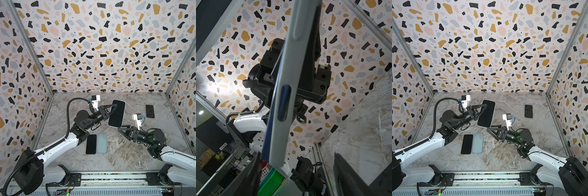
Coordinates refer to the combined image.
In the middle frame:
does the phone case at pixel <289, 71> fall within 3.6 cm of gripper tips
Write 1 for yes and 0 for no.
0
